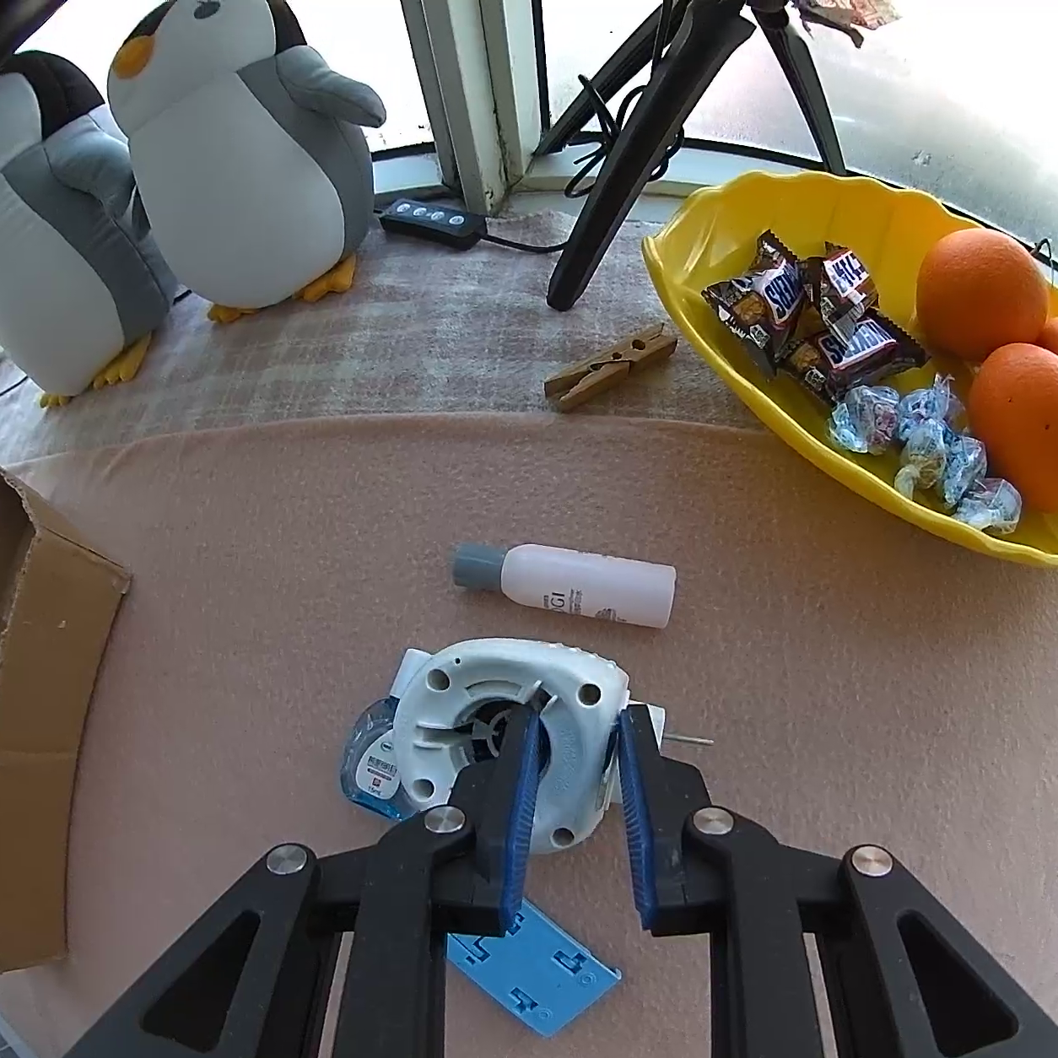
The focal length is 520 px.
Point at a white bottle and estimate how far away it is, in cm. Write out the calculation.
Location: (589, 585)
Edge pixels: (451, 562), (673, 599)
Span in the image = √((673 − 451)² + (599 − 562)²) = 225 px
Actual span ≈ 7.3 cm
Distance = focal length × actual span ÷ span in the image = 520 × 7.3 ÷ 225 = 16.9 cm
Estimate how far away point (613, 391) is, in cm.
20.6
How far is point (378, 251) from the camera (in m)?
0.243
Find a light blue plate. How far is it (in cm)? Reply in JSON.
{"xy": [538, 971], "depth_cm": 13.8}
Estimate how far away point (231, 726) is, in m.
0.170
